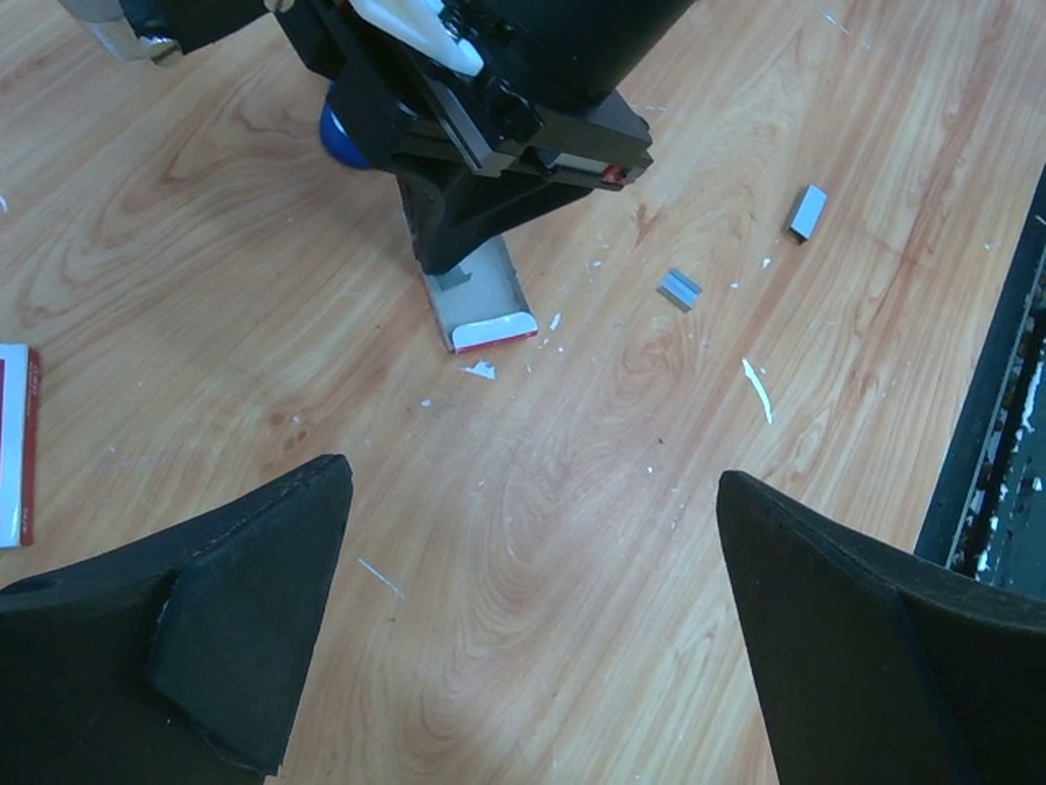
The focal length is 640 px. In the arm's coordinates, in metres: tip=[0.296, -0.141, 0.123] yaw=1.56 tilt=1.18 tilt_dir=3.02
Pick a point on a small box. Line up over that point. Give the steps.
Small box: pixel (20, 363)
Where the gripper would land: (461, 522)
Gap right in the image: about -0.156 m
Gap up in the image: about 0.044 m
Image right, in the arm's axes = (cos(yaw), sin(yaw)) = (cos(1.56), sin(1.56)) = (0.011, 1.000)
Image up, in the arm's axes = (-sin(yaw), cos(yaw)) = (-1.000, 0.011)
Move = gap right * image right + gap up * image up = -0.156 * (0.011, 1.000) + 0.044 * (-1.000, 0.011) = (-0.046, -0.156) m
Goal = tip + move = (0.296, -0.141) + (-0.046, -0.156) = (0.250, -0.297) m
Distance to move = sqrt((-0.046)^2 + (-0.156)^2) = 0.163 m
Lined up to begin with (within 0.02 m)? 0.163 >= 0.02, so no
